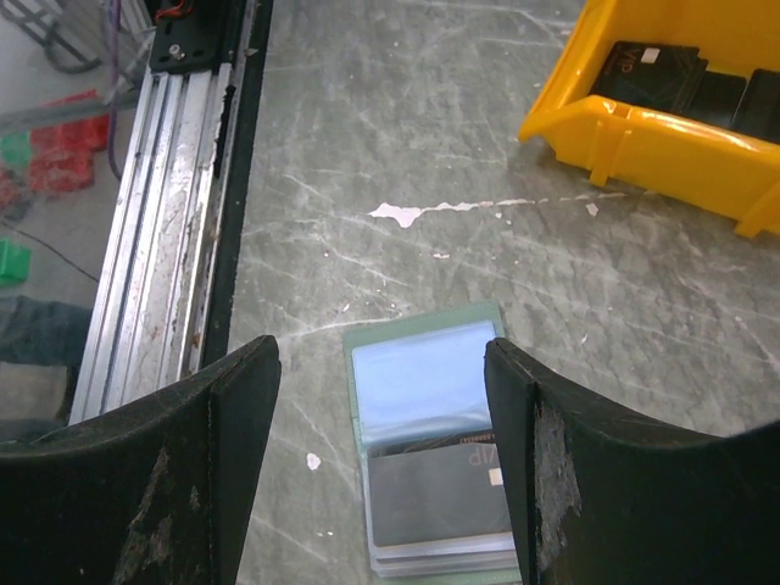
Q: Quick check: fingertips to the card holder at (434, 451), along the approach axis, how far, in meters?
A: 0.021 m
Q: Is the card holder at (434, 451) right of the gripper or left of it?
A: Right
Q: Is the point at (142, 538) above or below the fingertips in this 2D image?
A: Below
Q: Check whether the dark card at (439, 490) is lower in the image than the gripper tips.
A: Yes
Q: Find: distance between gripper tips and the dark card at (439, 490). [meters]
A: 0.154 m
